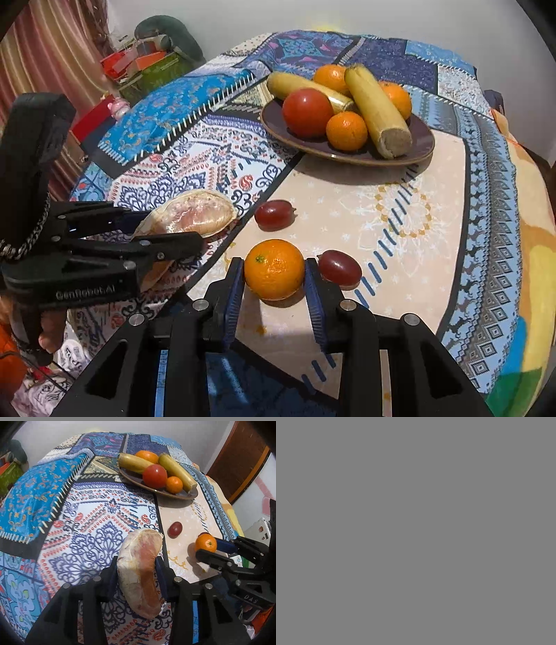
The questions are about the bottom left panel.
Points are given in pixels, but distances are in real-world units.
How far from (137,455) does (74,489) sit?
0.166 meters

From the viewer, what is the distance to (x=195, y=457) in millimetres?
1321

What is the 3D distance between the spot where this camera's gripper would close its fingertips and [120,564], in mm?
37

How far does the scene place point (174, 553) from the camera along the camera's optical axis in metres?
0.147

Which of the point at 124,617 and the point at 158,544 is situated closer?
the point at 124,617

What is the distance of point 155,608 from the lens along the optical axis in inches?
3.44

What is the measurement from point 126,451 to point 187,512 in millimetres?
324

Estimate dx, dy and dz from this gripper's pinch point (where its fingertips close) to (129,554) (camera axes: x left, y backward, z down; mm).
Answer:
(9, 27, -12)

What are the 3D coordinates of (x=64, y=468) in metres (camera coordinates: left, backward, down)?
(0.182, -0.179, -0.157)

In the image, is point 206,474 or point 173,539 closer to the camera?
point 173,539

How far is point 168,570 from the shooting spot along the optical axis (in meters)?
0.091

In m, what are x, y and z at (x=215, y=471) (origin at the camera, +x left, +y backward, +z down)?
(-1.506, -1.406, -1.176)

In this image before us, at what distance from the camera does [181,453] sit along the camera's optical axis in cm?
39.5

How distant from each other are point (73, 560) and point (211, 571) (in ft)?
0.676

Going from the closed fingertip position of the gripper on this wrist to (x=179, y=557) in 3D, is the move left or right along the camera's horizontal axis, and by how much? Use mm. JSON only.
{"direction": "right", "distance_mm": 61}

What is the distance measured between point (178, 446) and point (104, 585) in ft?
2.164

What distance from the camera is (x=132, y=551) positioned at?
0.106 m

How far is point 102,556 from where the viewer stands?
0.413ft

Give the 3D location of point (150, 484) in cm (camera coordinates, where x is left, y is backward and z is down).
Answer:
(-2.3, -18.0, -8.7)

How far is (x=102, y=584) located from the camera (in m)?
0.073

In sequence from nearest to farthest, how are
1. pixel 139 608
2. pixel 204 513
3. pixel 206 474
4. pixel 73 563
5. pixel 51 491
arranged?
pixel 139 608 < pixel 73 563 < pixel 51 491 < pixel 204 513 < pixel 206 474

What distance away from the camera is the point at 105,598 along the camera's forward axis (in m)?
0.064

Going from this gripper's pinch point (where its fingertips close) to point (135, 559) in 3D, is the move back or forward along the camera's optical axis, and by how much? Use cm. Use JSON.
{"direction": "back", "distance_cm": 2.8}

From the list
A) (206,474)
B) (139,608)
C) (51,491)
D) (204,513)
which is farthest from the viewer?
(206,474)

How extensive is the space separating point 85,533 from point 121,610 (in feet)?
0.360

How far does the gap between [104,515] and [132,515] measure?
0.145 feet

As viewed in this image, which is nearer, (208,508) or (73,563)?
(73,563)
